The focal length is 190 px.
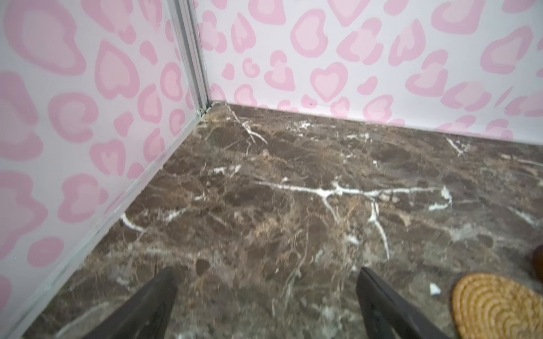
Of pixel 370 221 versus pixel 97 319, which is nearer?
pixel 97 319

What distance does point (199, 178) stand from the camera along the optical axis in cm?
29.2

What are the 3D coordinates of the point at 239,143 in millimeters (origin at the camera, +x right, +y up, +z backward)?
(-46, 43, -348)

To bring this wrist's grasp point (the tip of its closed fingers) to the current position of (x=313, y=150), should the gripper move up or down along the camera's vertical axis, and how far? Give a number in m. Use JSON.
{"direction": "up", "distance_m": 0.081}

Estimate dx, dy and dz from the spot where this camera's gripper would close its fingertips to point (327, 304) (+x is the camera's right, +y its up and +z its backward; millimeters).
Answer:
(61, -70, -87)

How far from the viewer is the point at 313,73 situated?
1.293ft

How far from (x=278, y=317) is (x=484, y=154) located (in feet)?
1.38

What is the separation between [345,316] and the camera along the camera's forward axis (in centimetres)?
17.5

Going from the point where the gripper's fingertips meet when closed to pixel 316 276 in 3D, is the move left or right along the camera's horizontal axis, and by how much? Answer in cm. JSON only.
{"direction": "right", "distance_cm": 5.5}

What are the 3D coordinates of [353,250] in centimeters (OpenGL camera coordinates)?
(10.2, -8.6, -21.6)

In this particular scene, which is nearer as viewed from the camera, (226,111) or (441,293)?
(441,293)

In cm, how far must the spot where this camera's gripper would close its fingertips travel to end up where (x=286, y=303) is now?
11.6

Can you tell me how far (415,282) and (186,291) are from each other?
23.2cm

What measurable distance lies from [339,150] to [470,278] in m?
0.21

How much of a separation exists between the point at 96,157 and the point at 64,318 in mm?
186

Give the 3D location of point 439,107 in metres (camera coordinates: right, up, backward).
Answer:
(0.347, 0.115, -0.377)

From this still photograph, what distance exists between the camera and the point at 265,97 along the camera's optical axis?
45.5 cm

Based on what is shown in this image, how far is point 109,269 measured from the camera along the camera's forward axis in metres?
0.20

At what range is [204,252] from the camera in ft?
0.71

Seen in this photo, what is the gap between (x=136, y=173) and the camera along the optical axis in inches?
13.71

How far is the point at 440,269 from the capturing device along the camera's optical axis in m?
0.20

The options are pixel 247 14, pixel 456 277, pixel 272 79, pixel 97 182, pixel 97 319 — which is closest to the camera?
pixel 97 319

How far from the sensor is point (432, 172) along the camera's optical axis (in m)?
0.30

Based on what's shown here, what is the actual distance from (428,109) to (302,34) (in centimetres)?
29.0

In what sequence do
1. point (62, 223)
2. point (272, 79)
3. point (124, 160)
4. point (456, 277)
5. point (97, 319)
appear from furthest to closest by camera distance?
point (272, 79), point (124, 160), point (62, 223), point (456, 277), point (97, 319)

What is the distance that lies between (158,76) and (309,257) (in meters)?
0.39

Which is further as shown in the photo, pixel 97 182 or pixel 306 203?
pixel 97 182
